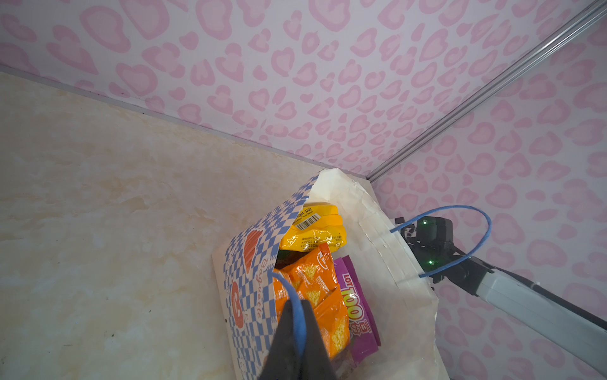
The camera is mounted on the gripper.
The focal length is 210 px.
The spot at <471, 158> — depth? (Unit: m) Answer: 0.722 meters.
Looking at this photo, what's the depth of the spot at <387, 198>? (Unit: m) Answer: 0.955 meters.
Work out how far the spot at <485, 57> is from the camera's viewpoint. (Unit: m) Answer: 0.613 meters.
